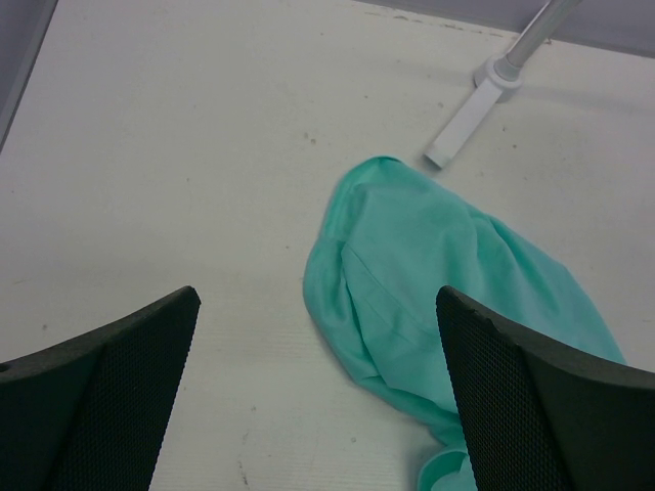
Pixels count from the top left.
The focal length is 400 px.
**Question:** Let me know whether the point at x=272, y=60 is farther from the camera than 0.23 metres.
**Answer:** Yes.

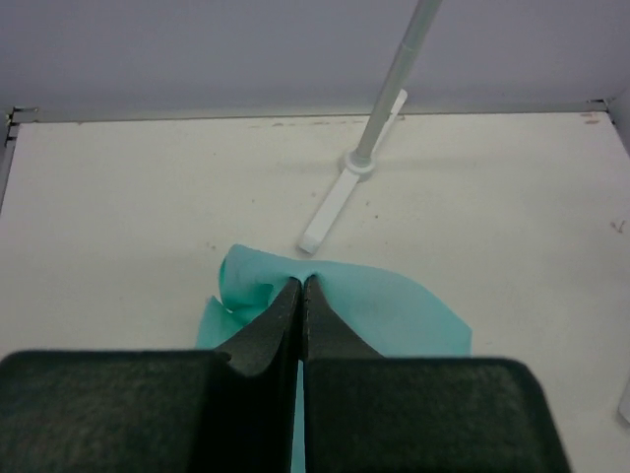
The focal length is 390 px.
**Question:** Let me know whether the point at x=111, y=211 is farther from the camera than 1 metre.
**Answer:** No.

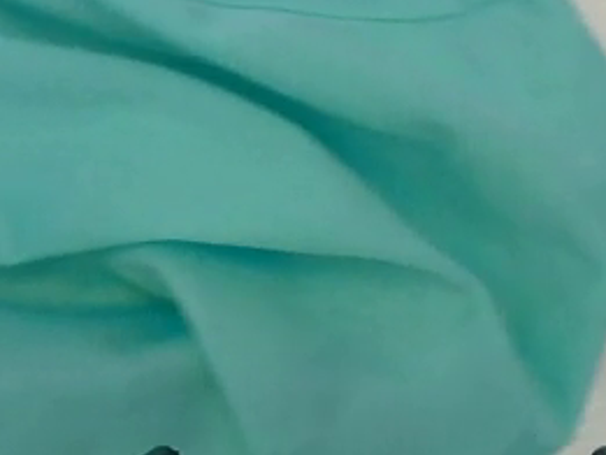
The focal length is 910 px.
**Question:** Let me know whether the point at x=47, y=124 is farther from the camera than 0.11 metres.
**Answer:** Yes.

